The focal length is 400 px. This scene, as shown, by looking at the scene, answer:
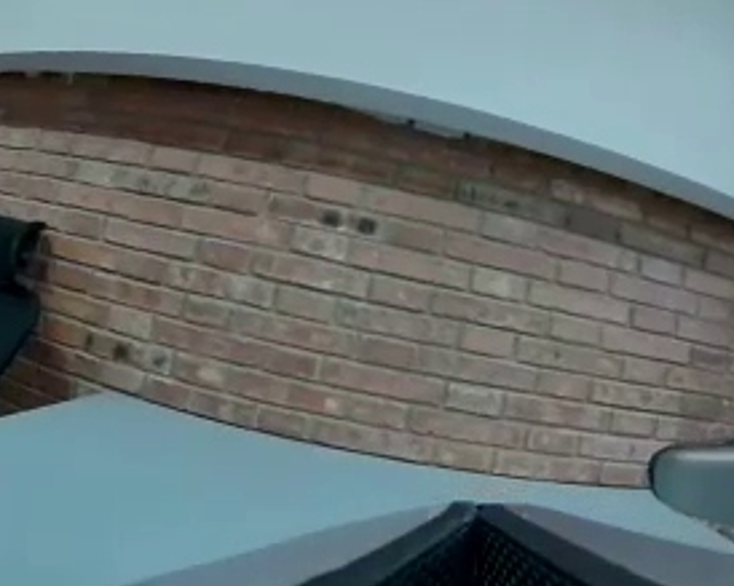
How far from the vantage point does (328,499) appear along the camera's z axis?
561 millimetres

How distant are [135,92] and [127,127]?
0.085 m

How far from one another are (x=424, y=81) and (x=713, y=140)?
0.599 meters

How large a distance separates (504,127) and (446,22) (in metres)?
0.230

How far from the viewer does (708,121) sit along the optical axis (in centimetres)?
60.3

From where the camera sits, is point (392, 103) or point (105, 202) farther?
point (105, 202)

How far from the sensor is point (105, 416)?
0.678m

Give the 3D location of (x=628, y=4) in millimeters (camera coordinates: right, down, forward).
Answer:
(515, -636, 637)

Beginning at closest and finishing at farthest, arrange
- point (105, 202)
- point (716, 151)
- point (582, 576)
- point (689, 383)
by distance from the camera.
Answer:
point (582, 576)
point (716, 151)
point (689, 383)
point (105, 202)

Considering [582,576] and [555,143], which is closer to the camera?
[582,576]

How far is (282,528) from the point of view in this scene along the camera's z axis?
1.525 ft

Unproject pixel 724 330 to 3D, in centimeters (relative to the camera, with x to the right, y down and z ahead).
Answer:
(81.1, 8.1, 69.2)

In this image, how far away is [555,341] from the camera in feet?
2.416

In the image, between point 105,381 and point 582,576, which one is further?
point 105,381

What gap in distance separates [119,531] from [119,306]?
552 mm

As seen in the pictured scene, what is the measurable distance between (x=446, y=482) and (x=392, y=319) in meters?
0.322

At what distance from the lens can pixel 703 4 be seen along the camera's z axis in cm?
62.1

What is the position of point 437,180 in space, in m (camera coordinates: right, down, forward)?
(0.136, -0.226, 0.783)

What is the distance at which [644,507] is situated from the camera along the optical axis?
2.007 feet

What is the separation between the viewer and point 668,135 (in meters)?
0.611

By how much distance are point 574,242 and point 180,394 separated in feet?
2.808

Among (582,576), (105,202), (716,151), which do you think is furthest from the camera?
(105,202)

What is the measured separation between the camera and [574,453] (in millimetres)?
713
